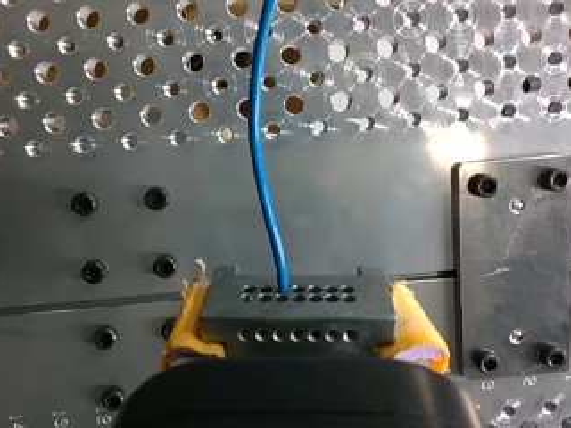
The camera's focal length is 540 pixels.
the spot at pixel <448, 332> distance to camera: 247 mm
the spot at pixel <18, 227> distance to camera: 233 mm
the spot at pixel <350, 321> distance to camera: 111 mm
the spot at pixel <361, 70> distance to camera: 226 mm
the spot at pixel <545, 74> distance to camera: 228 mm
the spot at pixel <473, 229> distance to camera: 234 mm
